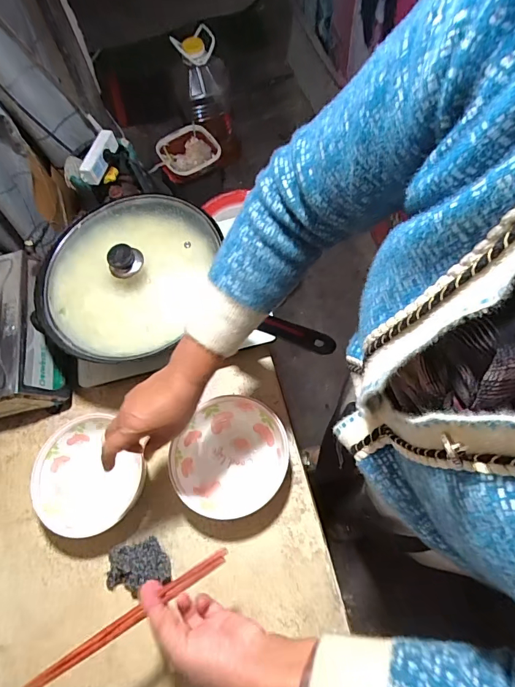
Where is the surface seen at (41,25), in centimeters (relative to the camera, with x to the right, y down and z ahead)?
(-75.5, -111.4, 144.1)

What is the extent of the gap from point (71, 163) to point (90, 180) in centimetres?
10.0

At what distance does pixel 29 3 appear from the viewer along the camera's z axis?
1.363 meters

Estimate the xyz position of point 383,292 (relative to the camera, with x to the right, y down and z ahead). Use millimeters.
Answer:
(90, -37, 294)

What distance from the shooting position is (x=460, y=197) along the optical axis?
214 millimetres

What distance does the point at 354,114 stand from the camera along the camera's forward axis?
0.960 ft

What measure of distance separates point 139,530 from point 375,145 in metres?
0.607

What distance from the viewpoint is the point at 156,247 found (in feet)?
2.200

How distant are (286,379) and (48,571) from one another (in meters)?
0.845

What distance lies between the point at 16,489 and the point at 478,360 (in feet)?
2.391

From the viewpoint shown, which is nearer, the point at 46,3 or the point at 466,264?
the point at 466,264

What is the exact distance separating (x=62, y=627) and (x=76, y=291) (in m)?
0.502

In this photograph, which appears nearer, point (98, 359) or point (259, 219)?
point (259, 219)

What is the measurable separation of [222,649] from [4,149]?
1.044 meters

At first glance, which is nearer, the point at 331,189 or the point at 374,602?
the point at 331,189

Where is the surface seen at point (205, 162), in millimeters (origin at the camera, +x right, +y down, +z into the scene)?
(-206, -709, 1614)

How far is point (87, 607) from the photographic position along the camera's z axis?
1.939ft

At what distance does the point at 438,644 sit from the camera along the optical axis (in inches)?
13.77

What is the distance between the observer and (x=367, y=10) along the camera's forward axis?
120.5cm

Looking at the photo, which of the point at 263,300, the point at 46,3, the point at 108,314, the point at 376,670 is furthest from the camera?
the point at 46,3

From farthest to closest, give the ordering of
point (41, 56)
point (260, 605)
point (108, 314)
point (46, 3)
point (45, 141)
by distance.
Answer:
point (46, 3) → point (41, 56) → point (45, 141) → point (108, 314) → point (260, 605)

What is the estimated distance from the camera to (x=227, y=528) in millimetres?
617

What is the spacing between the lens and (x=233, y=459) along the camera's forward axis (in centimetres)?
65.1
